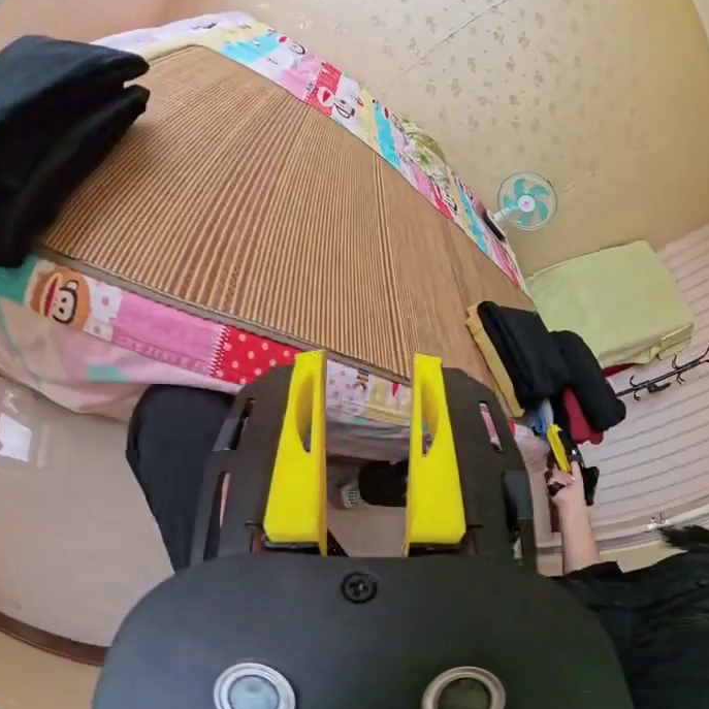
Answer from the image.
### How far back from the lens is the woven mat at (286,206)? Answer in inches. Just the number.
17.4

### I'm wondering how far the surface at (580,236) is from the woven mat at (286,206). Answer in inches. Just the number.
93.7

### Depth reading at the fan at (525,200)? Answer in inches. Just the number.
53.0

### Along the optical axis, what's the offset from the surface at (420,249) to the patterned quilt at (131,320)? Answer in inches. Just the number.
-18.7

